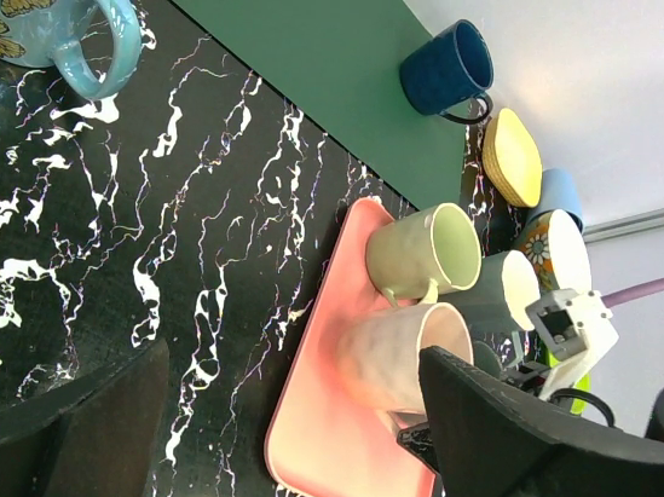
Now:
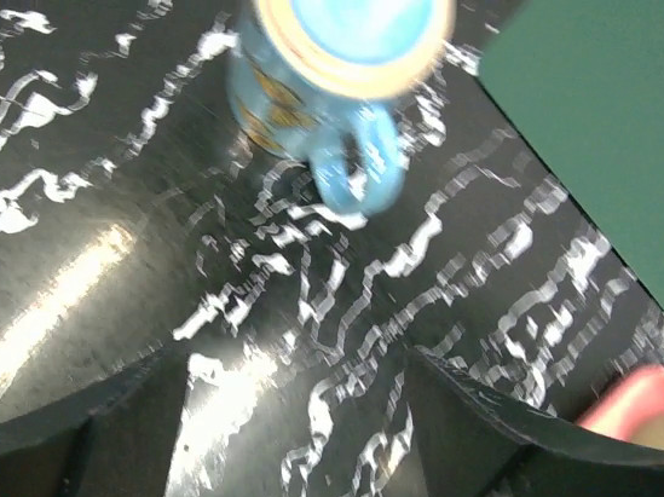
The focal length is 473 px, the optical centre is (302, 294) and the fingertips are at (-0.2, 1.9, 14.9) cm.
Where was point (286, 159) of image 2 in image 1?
[27, 68]
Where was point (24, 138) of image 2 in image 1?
out of view
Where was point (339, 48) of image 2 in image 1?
out of view
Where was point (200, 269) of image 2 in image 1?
out of view
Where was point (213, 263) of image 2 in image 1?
out of view
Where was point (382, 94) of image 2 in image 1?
out of view
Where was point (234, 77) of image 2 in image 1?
out of view
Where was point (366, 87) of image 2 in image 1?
out of view
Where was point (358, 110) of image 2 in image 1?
out of view
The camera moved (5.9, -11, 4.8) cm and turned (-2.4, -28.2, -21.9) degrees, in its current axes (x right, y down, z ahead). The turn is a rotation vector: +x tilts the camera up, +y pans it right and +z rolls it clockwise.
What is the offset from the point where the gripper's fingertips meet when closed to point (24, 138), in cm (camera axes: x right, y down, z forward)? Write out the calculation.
Match in image 1: out of view, so can't triangulate
Estimated depth ≈ 25.7 cm
Right of the camera ≈ -15.3 cm
Down from the camera ≈ -8.6 cm
Offset = (right, down, depth) - fingertips = (-15.3, -8.6, 25.7) - (-0.2, 1.9, 14.9) = (-15.1, -10.5, 10.8) cm
Between the fingers? no
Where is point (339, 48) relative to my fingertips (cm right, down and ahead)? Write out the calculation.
Match in image 1: out of view, so can't triangulate
Estimated depth ≈ 18.0 cm
Right of the camera = (x - centre x) × depth / focal length = (339 - 302) × 18.0 / 473 = 1.4 cm
Down from the camera = (y - centre y) × depth / focal length = (48 - 294) × 18.0 / 473 = -9.4 cm
Offset = (right, down, depth) - fingertips = (1.4, -9.4, 18.0) - (-0.2, 1.9, 14.9) = (1.6, -11.3, 3.1) cm
Between the fingers? no
